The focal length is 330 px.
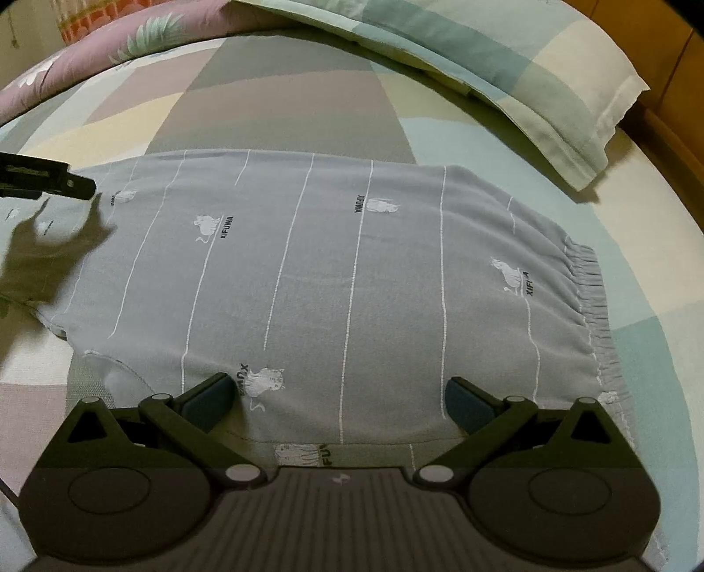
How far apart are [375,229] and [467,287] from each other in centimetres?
6.3

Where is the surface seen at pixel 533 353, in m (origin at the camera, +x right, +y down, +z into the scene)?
(0.099, 0.025, 0.151)

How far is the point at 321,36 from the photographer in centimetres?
42.8

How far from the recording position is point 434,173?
22.2cm

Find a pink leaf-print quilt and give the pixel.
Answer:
[110, 49]

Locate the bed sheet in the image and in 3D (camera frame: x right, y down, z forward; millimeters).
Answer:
(282, 106), at (-61, -193, 272)

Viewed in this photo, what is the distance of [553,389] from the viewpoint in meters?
0.141

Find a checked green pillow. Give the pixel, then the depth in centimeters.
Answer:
(506, 62), 22.9 centimeters

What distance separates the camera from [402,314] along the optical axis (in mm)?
161

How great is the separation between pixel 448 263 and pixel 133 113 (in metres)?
0.397

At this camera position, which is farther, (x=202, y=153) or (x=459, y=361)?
(x=202, y=153)

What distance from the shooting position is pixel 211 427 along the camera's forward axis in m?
0.109

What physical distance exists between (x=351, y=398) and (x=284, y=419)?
0.030 m

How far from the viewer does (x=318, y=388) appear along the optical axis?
13.8cm

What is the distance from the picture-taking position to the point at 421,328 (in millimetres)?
158

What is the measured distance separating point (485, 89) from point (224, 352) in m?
0.323

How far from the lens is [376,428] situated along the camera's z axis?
13.1cm

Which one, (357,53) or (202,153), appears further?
(357,53)

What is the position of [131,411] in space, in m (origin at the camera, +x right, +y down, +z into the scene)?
(-0.064, 0.032, 0.080)

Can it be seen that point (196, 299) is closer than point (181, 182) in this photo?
Yes
